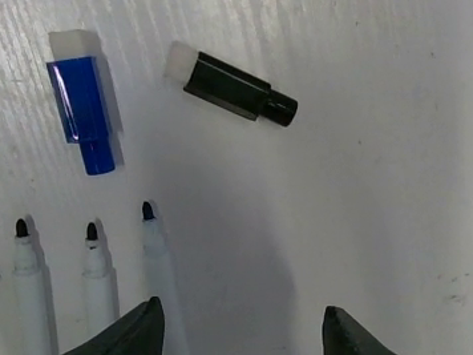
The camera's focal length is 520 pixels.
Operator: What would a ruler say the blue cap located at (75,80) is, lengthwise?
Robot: About 3.3 centimetres.
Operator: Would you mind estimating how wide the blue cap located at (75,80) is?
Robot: About 1.2 centimetres.
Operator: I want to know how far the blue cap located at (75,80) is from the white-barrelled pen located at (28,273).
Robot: About 6.3 centimetres.
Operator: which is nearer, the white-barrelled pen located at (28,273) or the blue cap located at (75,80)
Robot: The blue cap.
